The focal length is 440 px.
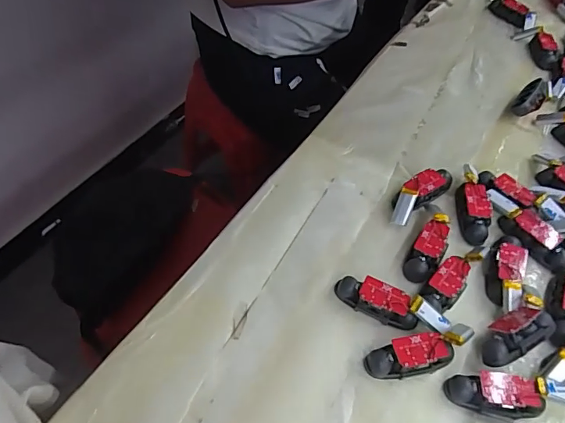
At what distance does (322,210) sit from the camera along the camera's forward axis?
1.299 ft

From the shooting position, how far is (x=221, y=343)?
0.32 m

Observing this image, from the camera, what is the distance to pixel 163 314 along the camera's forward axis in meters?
0.33

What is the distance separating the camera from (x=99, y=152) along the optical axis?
3.828 ft

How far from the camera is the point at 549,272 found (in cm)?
36.9

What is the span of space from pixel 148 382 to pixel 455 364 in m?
0.21

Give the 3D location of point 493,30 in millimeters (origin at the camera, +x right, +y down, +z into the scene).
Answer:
(285, -245, 605)

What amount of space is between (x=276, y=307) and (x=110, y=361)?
123 mm

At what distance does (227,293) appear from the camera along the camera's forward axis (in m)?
0.34

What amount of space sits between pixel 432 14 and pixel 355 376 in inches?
20.17

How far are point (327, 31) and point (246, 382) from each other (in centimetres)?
63.7

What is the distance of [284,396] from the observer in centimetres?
29.7

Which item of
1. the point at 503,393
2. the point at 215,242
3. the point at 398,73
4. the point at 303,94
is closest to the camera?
the point at 503,393

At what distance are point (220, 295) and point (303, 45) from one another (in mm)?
543

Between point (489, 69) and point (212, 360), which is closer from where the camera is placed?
point (212, 360)

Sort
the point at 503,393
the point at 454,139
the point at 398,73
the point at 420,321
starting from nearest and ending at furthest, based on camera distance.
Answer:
the point at 503,393
the point at 420,321
the point at 454,139
the point at 398,73

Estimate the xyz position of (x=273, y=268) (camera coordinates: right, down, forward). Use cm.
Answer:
(-0.7, 4.6, 35.9)

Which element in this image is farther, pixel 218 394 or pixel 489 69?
pixel 489 69

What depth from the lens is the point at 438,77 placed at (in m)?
0.52

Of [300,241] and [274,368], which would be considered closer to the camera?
[274,368]

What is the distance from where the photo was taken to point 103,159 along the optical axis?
1183mm

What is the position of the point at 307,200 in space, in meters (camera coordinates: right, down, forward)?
(0.022, -0.009, 0.397)

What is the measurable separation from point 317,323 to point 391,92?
289 millimetres
